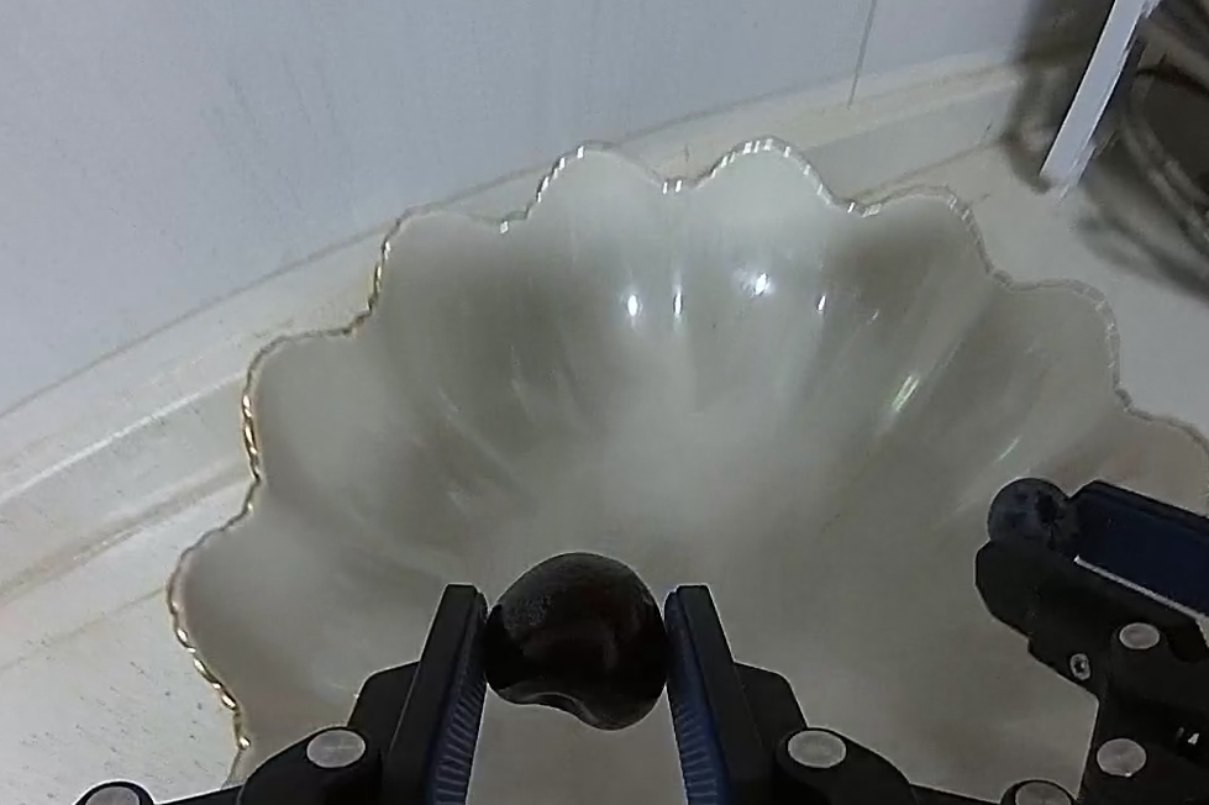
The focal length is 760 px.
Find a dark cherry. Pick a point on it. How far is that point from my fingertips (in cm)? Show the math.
Where the fingertips would meet: at (573, 609), depth ≈ 13.1 cm
Dark cherry: at (578, 659), depth ≈ 10.7 cm
Forward = object depth - fingertip depth = 10.7 - 13.1 = -2.4 cm
Right of the fingertips ≈ 0.1 cm
Down from the fingertips ≈ 0.2 cm
Straight-line distance = √(forward² + right² + down²) = √((-2.4)² + 0.1² + 0.2²) = 2.4 cm
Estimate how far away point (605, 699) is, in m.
0.11
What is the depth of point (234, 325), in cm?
21.9
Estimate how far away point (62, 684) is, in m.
0.20
